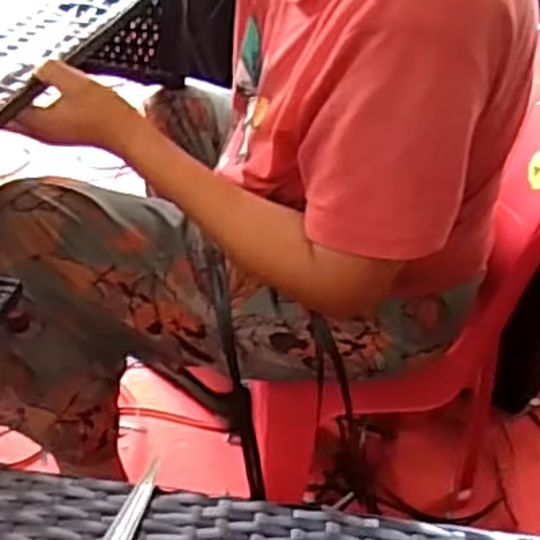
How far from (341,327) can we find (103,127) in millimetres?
311

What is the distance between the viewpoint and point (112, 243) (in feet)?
2.804

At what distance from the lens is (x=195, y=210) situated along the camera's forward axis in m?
0.725

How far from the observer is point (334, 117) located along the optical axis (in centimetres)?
65.5

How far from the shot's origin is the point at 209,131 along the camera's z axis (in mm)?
1148

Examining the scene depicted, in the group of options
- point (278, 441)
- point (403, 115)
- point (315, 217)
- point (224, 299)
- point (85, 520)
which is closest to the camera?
point (85, 520)

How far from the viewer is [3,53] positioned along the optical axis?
74.2cm

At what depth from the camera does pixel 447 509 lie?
3.781 feet

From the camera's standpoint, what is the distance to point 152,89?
4.046 ft

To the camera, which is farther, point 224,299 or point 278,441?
point 278,441

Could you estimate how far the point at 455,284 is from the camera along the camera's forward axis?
32.66 inches

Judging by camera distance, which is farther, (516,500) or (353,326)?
(516,500)

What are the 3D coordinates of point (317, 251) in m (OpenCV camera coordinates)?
(0.042, -0.017, 0.718)

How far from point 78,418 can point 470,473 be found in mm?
567

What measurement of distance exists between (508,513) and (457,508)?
71mm

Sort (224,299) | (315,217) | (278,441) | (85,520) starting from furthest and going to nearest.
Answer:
(278,441), (224,299), (315,217), (85,520)

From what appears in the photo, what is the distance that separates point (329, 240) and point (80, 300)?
31.7 cm

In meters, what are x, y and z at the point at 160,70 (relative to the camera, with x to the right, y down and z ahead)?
(-0.166, -0.302, 1.235)

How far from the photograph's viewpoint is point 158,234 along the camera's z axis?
0.850 metres

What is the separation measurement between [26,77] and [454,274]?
44.8cm

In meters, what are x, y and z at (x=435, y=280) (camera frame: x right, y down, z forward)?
(0.167, 0.011, 0.820)

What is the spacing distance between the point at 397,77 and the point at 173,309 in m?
0.368

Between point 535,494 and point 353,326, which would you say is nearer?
point 353,326
